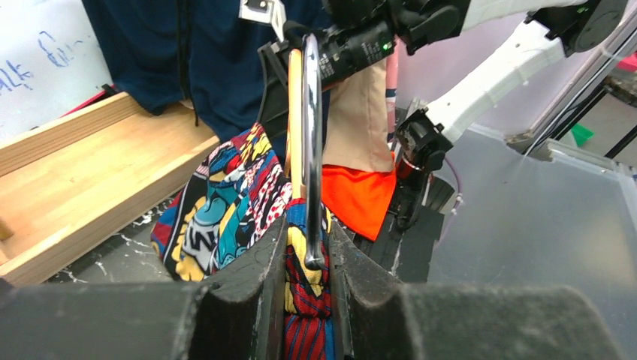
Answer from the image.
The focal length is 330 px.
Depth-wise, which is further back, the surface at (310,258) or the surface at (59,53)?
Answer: The surface at (59,53)
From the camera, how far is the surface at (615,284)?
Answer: 0.559 meters
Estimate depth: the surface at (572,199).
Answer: 0.687 meters
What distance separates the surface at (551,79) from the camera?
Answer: 0.680 meters
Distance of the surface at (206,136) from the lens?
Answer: 0.650 meters
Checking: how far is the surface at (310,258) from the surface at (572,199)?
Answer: 0.804 meters
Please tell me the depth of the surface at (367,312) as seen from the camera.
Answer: 0.045 meters
